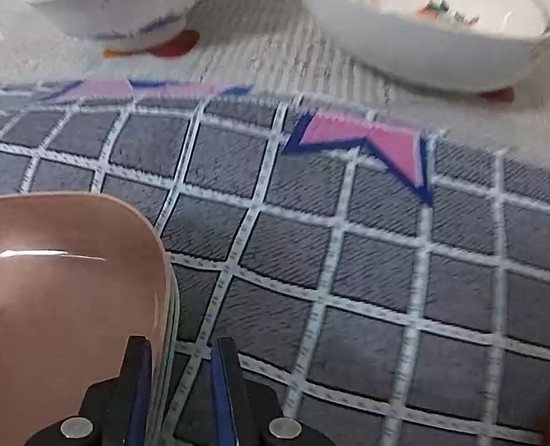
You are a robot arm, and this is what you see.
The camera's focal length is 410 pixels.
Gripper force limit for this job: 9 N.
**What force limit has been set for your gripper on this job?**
The gripper force limit is set to 9 N.

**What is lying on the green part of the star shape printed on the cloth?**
The star shape isn't green; it's pink with a dark blue edge, and nothing is lying on it.

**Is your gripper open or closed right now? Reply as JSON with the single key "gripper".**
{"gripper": "open"}

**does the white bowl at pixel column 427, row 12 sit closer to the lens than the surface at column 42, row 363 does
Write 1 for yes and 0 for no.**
0

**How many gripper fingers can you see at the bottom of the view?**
Two fingers

